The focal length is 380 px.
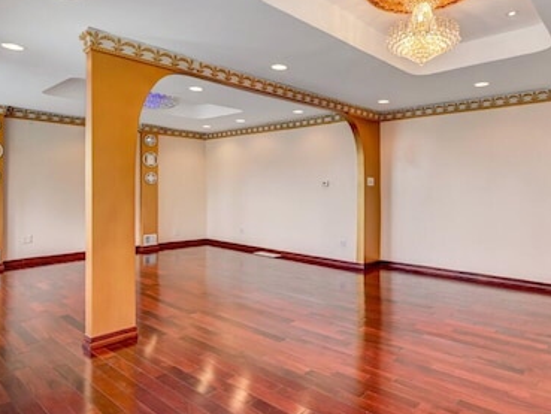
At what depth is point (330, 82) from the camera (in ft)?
14.5

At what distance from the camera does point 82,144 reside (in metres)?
7.40

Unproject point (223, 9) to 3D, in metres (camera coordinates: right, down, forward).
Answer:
(-0.35, -1.41, 2.64)

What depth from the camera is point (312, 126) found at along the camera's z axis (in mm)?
6980

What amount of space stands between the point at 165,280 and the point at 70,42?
3.41m

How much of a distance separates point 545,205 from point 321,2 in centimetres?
399

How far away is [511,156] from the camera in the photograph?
16.0 feet

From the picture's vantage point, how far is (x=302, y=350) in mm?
3225

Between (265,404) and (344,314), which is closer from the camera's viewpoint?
(265,404)

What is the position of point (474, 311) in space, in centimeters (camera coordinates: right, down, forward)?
(222, 115, 402)

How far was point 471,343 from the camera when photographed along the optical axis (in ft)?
10.6

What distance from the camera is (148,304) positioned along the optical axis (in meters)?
4.62

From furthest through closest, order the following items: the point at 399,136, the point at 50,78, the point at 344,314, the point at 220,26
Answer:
1. the point at 399,136
2. the point at 50,78
3. the point at 344,314
4. the point at 220,26

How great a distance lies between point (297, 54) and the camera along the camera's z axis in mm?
3474

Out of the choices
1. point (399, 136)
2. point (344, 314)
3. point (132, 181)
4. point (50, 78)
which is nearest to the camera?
point (132, 181)

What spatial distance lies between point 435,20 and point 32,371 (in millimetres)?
3932

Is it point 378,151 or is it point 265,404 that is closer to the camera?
point 265,404

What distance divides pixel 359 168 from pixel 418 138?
1080 mm

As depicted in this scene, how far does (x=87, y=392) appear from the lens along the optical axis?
108 inches

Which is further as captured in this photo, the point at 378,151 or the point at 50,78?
the point at 378,151

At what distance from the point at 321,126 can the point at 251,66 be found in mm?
3158

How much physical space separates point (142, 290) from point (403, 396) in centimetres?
373

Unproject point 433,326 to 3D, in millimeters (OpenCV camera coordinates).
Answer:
(1579, 1164, 3628)
